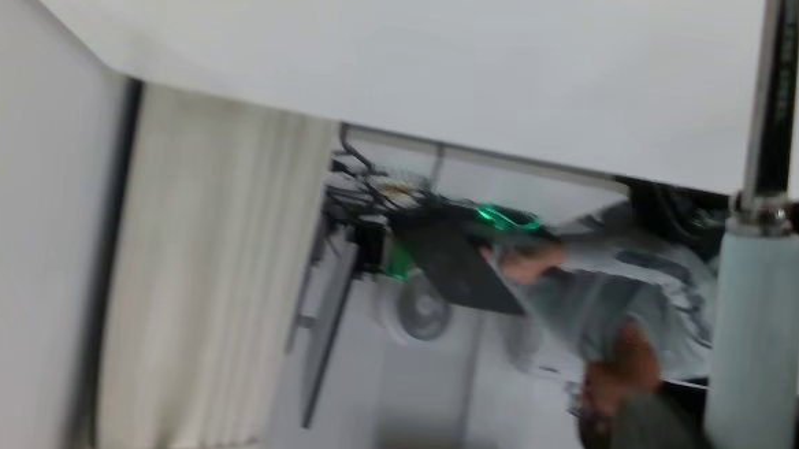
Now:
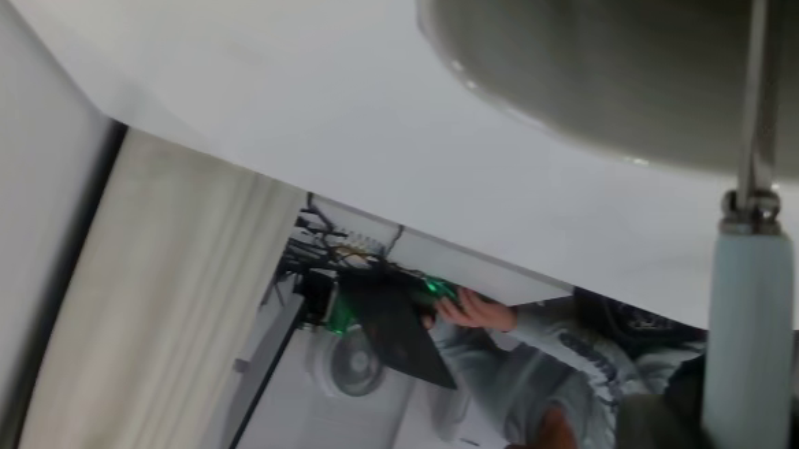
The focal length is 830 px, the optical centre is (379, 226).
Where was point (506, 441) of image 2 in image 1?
[584, 360]
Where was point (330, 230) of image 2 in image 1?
[370, 170]
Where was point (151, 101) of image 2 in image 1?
[159, 48]
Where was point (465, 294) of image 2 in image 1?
[519, 216]
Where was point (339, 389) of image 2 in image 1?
[410, 335]
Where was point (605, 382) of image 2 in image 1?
[680, 288]
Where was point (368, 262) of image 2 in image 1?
[415, 199]
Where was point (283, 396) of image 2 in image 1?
[356, 350]
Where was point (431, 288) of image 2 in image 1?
[484, 216]
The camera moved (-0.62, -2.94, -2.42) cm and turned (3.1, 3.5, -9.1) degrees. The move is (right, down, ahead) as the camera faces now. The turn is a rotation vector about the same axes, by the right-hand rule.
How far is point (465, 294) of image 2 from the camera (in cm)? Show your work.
In image 1: (519, 216)
Lens distortion: small
Without the rotation = (519, 216) rotated by (-3.1, -3.5, 9.1) degrees = (464, 279)
Shift in y = 279 - 294 = -15 px
Pixels from centre = 279 - 226 = 53 px
Depth = (focal length × move down - pixels from centre × move ahead) / shift = (830 × (-2.94) - 53 × (-2.42)) / (-15) = (-2440.2 - (-128.26)) / (-15) = -2311.94 / (-15) = 154.1 cm
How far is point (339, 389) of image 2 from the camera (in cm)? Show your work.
In image 1: (410, 335)
Lens distortion: small
Without the rotation = (410, 335) rotated by (-3.1, -3.5, 9.1) degrees = (338, 380)
Shift in y = 380 - 389 = -9 px, too small to triangulate
Estimated depth ≈ 287.9 cm
